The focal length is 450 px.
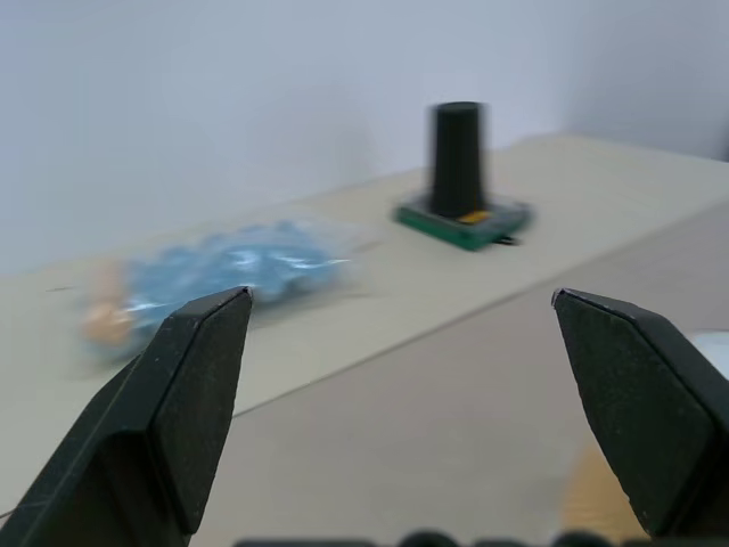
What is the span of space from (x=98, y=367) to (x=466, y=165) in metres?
0.421

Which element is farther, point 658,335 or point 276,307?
point 276,307

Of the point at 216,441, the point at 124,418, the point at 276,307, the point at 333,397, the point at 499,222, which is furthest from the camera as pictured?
the point at 499,222

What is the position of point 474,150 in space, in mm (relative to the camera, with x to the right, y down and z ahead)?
(125, -140, 519)

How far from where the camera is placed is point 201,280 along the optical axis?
1.304 ft

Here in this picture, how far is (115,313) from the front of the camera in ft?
1.202

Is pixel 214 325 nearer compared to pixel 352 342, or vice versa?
pixel 214 325

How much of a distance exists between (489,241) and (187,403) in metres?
0.485

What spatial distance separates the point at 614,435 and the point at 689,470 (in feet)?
0.059

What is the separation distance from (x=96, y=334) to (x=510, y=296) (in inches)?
14.02

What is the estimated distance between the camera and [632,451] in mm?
74

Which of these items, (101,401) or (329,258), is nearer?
(101,401)

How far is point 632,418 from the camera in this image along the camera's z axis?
0.074 metres

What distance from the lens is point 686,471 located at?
0.204ft

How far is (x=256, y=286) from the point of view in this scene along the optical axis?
0.406 meters

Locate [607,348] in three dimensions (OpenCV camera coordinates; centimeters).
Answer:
(4.4, 1.4, 8.2)

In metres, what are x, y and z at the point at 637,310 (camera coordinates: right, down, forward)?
(0.048, 0.007, 0.079)

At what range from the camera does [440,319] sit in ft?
1.298

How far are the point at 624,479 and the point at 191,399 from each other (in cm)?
7.3

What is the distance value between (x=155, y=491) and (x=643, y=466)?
0.244 feet

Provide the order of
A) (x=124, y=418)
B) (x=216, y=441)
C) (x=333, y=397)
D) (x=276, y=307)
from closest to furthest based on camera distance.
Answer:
1. (x=124, y=418)
2. (x=216, y=441)
3. (x=333, y=397)
4. (x=276, y=307)

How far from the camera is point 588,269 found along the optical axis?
17.87 inches

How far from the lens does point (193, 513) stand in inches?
2.70
